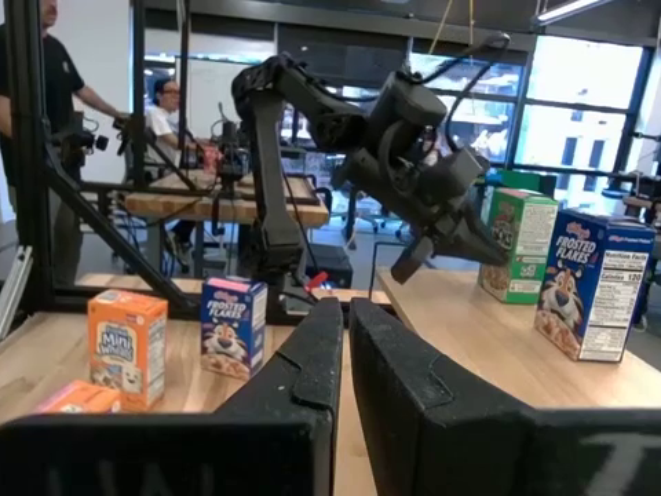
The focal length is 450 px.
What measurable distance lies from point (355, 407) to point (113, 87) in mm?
4263

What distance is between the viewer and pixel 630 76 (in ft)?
15.21

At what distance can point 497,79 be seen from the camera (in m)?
4.67

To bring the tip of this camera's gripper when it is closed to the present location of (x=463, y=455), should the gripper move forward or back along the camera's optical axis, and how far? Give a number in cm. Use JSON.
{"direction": "back", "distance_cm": 6.2}

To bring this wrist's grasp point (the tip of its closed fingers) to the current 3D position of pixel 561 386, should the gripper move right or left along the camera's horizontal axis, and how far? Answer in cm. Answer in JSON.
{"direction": "right", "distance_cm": 17.1}

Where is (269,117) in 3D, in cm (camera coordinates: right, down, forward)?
(-9.9, -20.9, 71.3)

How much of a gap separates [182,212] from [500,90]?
13.110 ft

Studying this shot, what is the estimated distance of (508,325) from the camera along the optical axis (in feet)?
1.50

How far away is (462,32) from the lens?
452.0 cm

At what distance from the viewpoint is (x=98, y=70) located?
3.88 m

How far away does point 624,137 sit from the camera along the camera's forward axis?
4.75 metres

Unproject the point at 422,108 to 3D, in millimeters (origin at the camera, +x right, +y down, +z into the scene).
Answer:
(91, -140, 449)

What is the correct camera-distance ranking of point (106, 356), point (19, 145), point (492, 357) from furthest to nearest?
point (19, 145) > point (106, 356) > point (492, 357)

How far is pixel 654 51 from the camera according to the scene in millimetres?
4523

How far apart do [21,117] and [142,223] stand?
4.549 feet

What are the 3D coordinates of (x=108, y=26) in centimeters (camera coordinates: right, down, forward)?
(-195.4, -194.2, 380.2)

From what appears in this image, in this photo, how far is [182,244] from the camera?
9.657ft

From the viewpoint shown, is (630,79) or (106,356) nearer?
(106,356)

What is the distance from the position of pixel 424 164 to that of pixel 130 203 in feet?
5.37

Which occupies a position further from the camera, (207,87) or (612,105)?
(612,105)

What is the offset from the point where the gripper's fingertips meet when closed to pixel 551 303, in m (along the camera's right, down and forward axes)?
(0.202, 0.035, 0.320)

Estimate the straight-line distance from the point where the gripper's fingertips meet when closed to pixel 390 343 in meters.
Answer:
0.03

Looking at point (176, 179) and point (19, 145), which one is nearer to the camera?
point (19, 145)

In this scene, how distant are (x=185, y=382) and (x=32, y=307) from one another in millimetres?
329

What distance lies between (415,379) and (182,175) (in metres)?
2.11

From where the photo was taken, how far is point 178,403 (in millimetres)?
513

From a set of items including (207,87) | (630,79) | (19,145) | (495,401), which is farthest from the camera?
(630,79)
